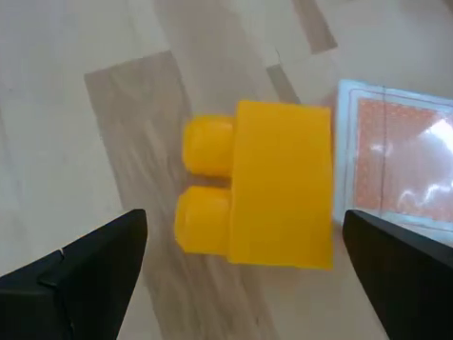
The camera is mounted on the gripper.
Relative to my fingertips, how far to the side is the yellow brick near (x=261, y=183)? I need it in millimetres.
5 mm right

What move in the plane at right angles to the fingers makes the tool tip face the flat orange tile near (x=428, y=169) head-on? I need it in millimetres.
88 mm right, then 7 mm up

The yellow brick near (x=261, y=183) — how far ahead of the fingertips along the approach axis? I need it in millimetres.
14 mm

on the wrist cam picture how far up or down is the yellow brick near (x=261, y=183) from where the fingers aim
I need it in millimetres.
10 mm up

